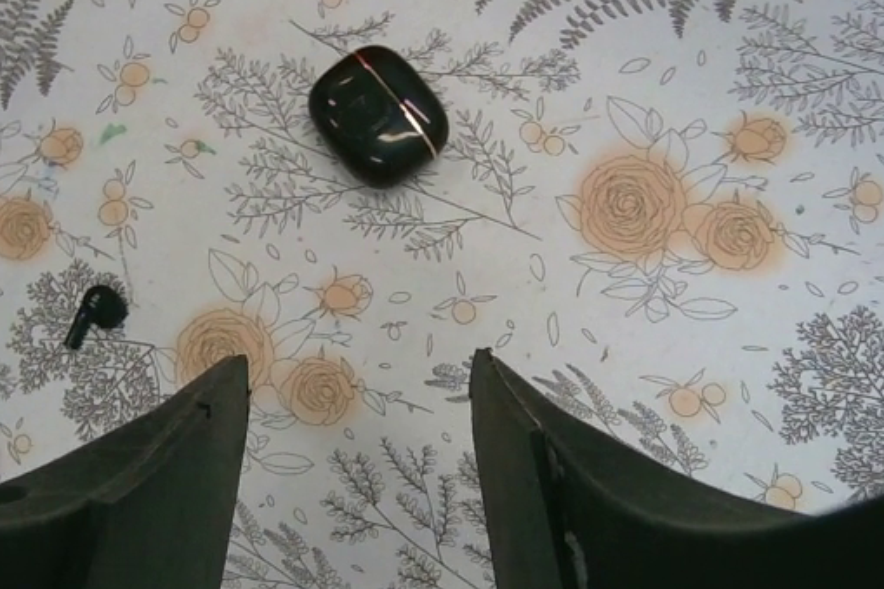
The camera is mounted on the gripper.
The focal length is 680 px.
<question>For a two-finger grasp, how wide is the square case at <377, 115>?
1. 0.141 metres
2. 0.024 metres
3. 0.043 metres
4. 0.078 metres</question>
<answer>3.</answer>
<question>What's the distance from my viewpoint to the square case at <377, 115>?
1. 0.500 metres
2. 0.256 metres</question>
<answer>2.</answer>
